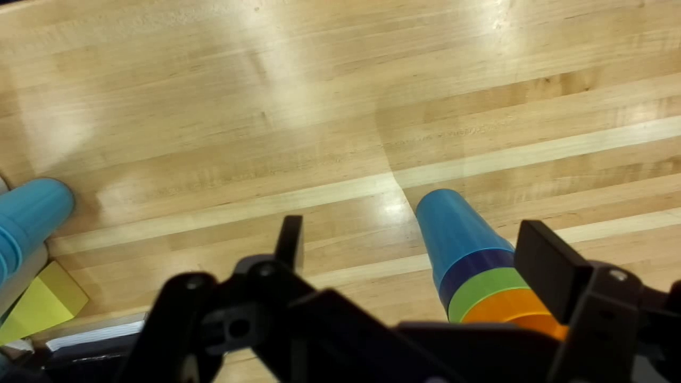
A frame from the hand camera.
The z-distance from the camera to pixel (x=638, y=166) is 49.1 cm.
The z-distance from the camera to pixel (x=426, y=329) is 9.4 cm.
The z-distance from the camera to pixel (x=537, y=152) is 47.8 cm.
